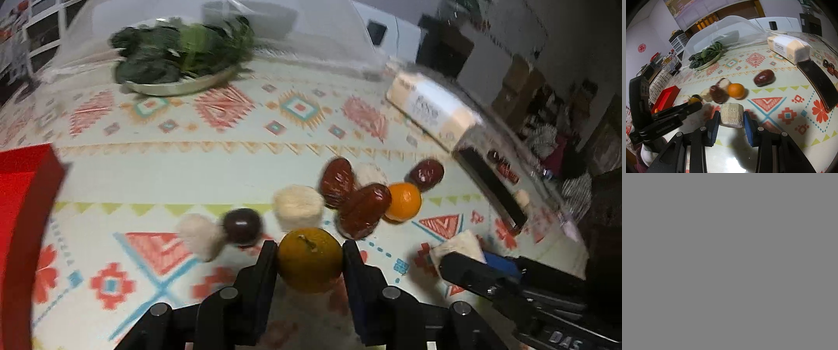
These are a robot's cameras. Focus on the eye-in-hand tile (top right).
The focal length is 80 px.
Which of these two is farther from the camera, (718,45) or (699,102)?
(718,45)

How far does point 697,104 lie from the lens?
15.9 centimetres

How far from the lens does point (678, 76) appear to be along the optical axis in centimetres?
54.1

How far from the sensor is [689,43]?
503 mm

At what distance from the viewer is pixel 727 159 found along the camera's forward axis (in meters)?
0.106

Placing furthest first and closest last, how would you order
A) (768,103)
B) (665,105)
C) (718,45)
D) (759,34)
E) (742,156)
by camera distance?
(718,45) → (759,34) → (665,105) → (768,103) → (742,156)

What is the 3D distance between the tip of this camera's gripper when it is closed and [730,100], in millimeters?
63

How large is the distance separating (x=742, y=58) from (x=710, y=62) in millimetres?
155

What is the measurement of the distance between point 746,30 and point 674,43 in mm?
1628

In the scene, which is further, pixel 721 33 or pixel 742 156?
pixel 721 33

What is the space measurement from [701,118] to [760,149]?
0.173 meters

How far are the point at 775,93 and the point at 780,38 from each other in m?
0.189

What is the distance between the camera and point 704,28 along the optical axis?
1.425 ft

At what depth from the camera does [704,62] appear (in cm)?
37.3

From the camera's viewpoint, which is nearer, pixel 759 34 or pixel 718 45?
pixel 759 34

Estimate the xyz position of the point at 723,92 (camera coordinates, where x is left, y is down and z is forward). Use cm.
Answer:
(1.7, 0.2, 18.1)

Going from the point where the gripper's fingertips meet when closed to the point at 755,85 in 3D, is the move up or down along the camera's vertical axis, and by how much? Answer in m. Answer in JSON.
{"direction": "up", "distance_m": 0.050}

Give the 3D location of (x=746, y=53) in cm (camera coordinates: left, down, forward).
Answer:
(-6.6, -16.3, 31.6)

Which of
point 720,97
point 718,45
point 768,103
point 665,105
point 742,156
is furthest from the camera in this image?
point 718,45

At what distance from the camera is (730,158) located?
0.350 ft

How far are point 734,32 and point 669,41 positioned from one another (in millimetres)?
1658

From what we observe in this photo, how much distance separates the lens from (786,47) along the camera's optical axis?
164 millimetres

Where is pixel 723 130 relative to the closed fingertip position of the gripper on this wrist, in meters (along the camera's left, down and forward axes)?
(0.015, 0.040, 0.020)

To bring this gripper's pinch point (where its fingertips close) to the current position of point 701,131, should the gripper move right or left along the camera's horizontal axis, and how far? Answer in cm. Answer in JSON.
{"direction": "left", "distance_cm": 2.9}

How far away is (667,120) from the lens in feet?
0.267

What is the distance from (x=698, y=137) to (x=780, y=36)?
33.5 centimetres

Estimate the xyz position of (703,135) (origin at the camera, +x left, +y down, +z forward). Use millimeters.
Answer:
(26, 43, 69)
